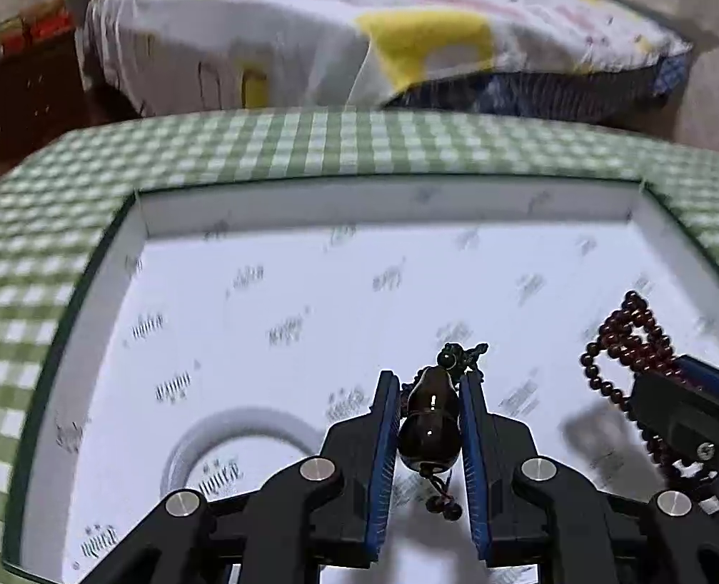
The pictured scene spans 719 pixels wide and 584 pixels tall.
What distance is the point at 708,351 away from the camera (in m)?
0.182

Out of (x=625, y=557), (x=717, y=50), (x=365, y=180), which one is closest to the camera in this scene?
(x=625, y=557)

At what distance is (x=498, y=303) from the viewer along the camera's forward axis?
0.213 meters

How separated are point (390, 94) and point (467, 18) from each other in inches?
7.52

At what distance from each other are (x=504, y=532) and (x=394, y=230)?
20.5cm

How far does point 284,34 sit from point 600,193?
17.78 inches

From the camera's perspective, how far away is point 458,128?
16.05 inches

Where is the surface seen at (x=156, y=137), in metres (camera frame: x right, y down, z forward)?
(-0.218, -0.156, 0.406)

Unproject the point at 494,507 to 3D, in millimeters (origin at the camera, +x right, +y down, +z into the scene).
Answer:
(23, 40, 71)

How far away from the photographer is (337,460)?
8.9cm

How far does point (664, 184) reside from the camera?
1.101 ft

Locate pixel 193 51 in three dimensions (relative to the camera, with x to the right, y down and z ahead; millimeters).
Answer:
(-338, -452, 715)

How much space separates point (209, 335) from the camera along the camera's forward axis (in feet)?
0.661

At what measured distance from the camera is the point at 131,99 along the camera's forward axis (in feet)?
4.138

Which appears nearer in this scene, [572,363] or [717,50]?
[572,363]

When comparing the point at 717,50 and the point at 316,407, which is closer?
the point at 316,407

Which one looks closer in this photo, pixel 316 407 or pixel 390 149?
pixel 316 407

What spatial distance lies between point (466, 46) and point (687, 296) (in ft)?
1.441

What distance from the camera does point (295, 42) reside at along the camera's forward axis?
0.489 m

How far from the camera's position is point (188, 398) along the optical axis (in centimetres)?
17.7

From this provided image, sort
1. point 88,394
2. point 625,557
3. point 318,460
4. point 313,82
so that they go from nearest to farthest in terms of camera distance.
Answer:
1. point 625,557
2. point 318,460
3. point 88,394
4. point 313,82

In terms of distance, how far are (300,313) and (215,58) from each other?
64.9 centimetres

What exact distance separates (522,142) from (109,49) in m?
1.673
